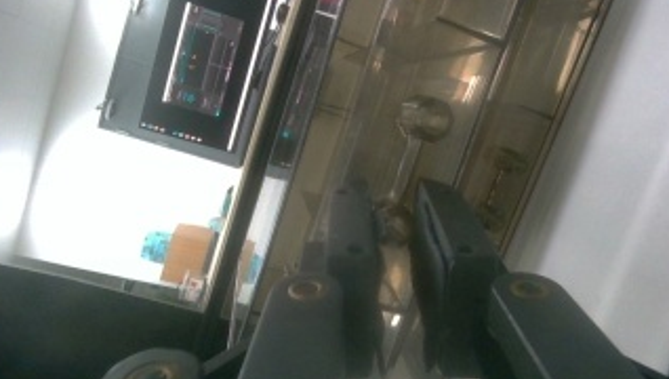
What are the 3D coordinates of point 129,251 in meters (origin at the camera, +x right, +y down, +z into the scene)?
(-1.810, 0.549, 4.078)

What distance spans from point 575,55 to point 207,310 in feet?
3.805

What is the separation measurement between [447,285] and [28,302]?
4.466ft

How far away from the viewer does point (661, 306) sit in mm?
131

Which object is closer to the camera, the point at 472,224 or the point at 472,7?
the point at 472,224

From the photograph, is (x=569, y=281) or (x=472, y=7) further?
(x=569, y=281)

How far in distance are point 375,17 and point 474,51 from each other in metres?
0.039

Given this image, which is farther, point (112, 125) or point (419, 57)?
point (112, 125)

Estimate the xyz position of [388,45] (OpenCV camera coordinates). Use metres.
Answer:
(0.015, -0.041, 0.129)

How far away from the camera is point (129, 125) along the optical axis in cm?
406.8

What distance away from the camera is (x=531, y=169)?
0.195 metres

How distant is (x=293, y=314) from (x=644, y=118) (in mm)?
151

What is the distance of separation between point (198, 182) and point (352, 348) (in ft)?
13.787

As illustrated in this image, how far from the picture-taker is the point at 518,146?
190 mm

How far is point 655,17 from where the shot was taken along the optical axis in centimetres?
16.1

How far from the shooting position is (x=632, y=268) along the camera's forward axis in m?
0.144

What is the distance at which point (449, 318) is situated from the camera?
0.252 feet

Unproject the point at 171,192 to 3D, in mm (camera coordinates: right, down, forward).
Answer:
(-1439, 28, 4080)

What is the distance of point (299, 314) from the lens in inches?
2.48

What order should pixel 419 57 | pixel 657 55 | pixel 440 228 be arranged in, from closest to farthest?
pixel 440 228, pixel 419 57, pixel 657 55

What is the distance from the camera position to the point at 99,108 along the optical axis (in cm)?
398.7

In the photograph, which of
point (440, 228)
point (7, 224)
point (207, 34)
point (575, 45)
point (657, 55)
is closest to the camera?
point (440, 228)

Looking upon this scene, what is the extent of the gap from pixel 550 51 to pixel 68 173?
14.606 ft
